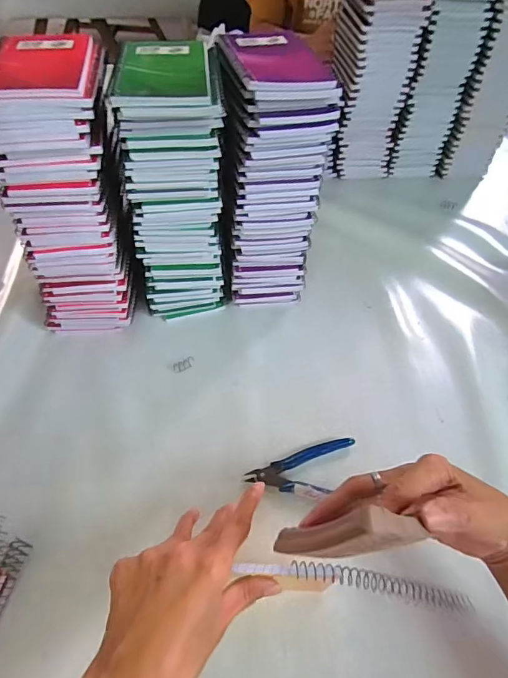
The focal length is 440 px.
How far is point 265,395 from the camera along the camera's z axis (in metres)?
0.498

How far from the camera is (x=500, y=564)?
32.1 centimetres

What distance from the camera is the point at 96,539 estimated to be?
1.304 feet

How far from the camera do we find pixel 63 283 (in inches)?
19.61

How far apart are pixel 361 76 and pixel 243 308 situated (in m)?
0.415

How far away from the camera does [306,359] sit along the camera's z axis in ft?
1.752

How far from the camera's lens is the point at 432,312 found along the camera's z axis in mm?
593

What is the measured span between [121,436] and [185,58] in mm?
378

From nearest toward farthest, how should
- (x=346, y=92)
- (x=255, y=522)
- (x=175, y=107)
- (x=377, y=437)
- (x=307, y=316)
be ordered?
(x=175, y=107) → (x=255, y=522) → (x=377, y=437) → (x=307, y=316) → (x=346, y=92)

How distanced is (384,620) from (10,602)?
1.004 ft

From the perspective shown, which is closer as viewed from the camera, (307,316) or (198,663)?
(198,663)

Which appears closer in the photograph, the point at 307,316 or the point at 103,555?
the point at 103,555

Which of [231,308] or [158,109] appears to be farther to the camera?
[231,308]

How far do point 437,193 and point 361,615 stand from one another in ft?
2.460

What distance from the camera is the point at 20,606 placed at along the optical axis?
1.176ft

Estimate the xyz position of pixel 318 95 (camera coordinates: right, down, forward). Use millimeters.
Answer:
(59, -221, 398)

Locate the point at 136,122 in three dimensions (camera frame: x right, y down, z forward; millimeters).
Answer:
(-102, -188, 380)

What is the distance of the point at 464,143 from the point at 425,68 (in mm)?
159

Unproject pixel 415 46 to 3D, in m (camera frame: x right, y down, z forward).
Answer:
(0.241, -0.435, 0.651)

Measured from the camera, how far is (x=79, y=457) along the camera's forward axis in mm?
448

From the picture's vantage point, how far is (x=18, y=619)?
35.4cm

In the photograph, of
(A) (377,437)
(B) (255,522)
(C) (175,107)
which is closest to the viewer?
(C) (175,107)
